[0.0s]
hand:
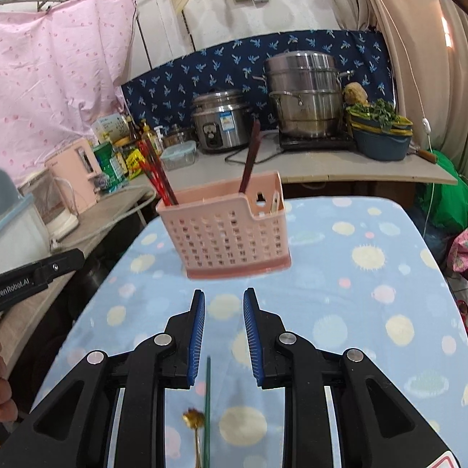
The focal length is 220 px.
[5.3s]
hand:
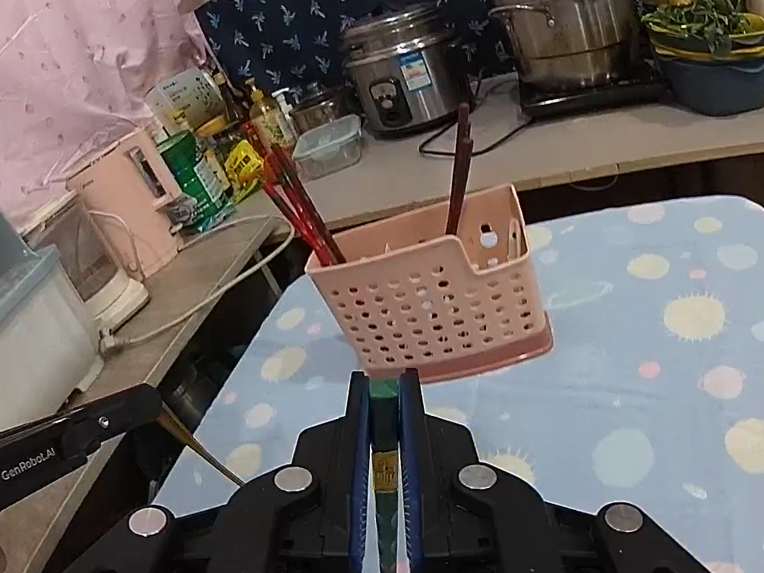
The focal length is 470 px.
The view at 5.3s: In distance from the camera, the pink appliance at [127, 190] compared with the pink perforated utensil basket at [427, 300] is farther.
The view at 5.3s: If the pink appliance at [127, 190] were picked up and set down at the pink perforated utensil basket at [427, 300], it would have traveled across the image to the right.
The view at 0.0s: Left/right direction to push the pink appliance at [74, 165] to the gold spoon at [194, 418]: right.
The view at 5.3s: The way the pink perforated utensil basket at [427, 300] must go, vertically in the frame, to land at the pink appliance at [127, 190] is up.
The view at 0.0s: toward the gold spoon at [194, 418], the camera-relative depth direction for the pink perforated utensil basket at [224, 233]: closer
